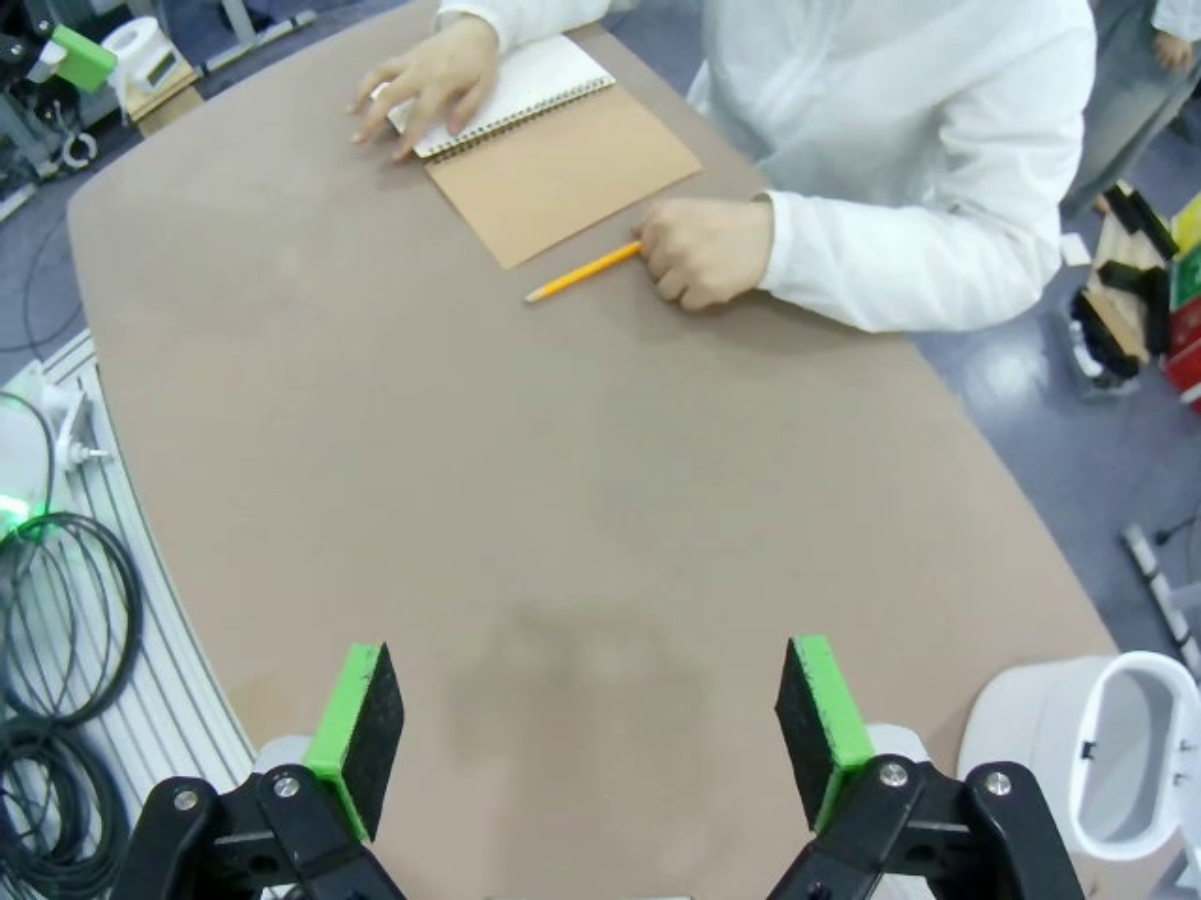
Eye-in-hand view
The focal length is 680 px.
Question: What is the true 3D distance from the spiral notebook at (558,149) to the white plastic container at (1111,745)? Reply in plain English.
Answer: The real-world distance between the spiral notebook at (558,149) and the white plastic container at (1111,745) is approximately 676 mm.

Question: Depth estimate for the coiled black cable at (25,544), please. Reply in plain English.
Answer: The coiled black cable at (25,544) is at a depth of 544 mm.

